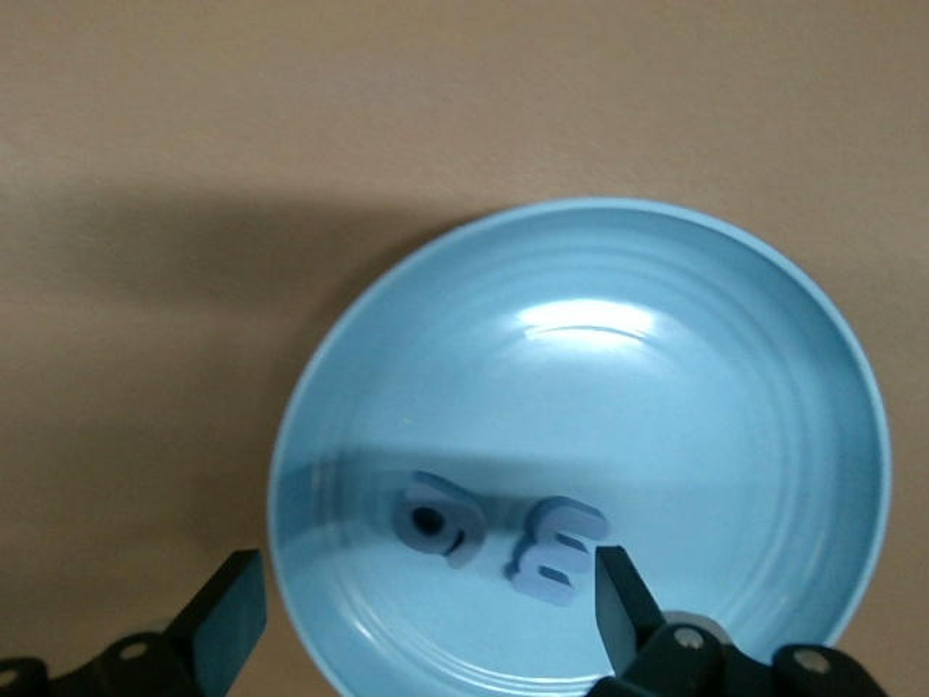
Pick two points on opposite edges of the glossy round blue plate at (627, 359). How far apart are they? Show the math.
Real size ≈ 18.6 cm
Edges: (270, 502), (877, 390)
Size in the image = √((877 − 270)² + (502 − 390)²) = 617 px
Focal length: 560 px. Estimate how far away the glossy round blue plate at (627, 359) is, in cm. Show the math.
Distance = focal length × real size ÷ size in the image = 560 × 18.6 ÷ 617 = 16.9 cm
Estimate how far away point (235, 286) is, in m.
0.179
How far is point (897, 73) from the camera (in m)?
0.178
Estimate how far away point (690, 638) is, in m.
0.102
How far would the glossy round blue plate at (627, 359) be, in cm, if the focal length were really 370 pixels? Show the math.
Distance = focal length × real size ÷ size in the image = 370 × 18.6 ÷ 617 = 11.2 cm
